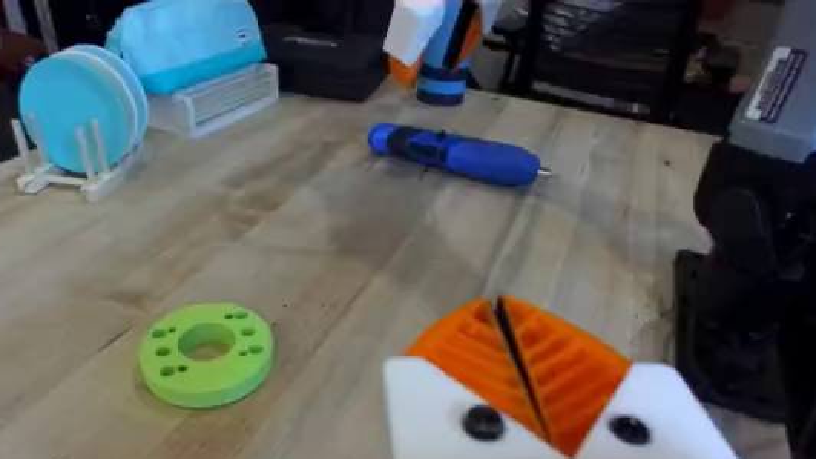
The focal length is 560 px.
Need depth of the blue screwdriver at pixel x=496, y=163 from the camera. Approx. 64.0 centimeters
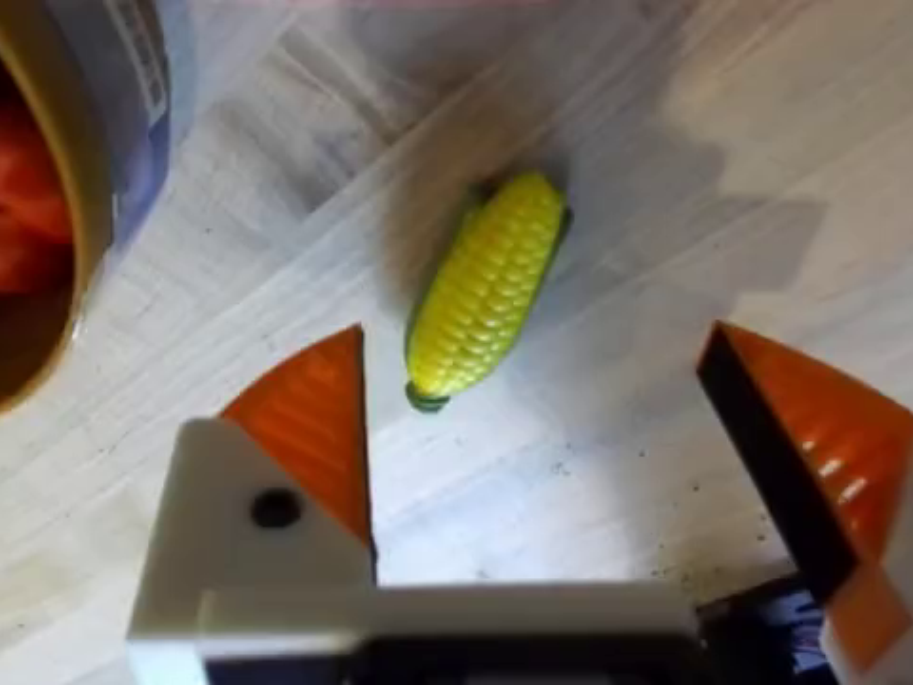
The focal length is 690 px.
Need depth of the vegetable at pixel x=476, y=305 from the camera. Approx. 22.2 centimeters
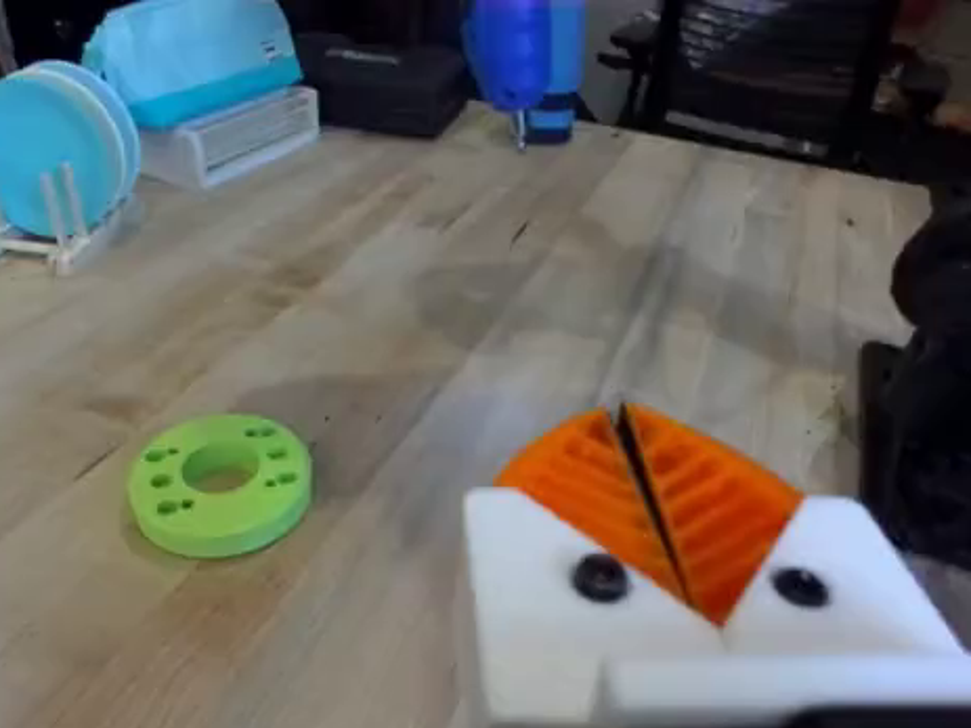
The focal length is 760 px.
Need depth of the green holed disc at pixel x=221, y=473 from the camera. Approx. 40.8 centimeters
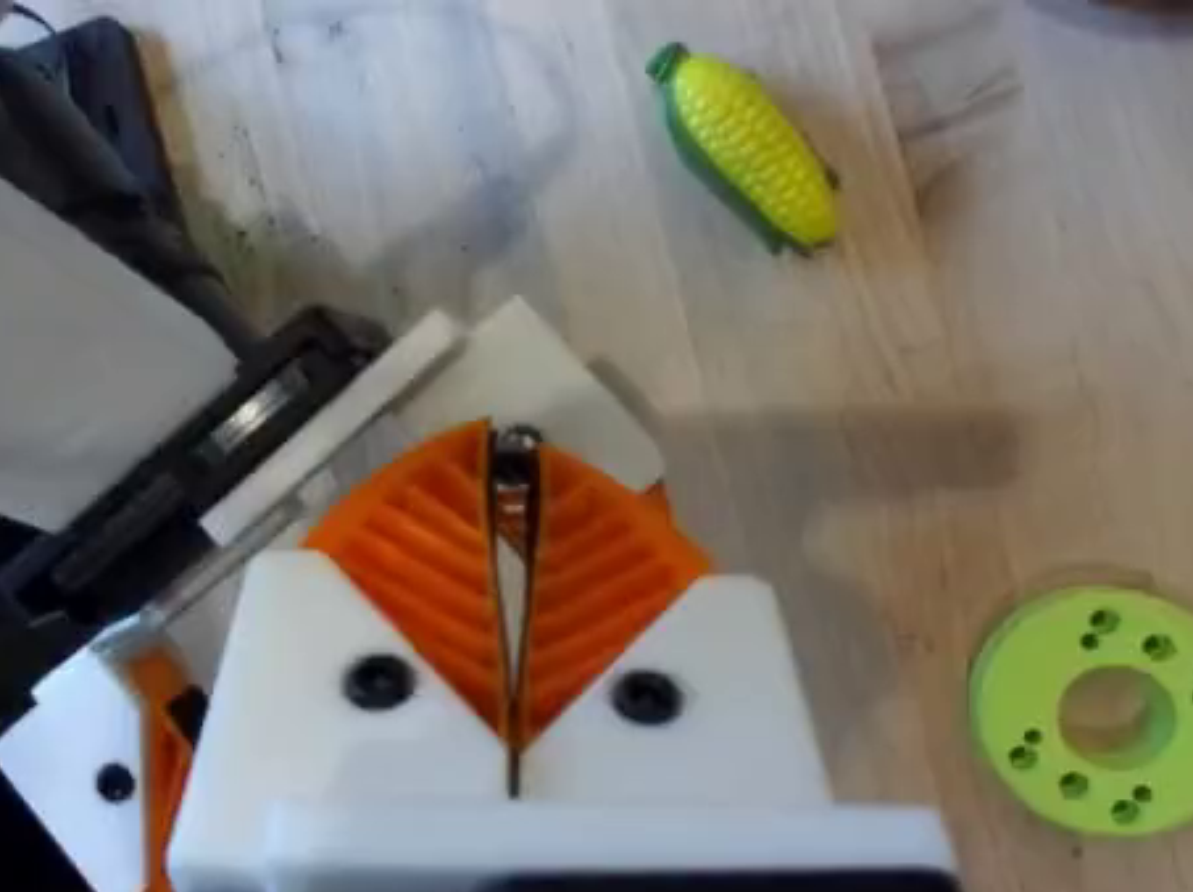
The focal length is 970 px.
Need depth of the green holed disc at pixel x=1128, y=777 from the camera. Approx. 34.6 centimeters
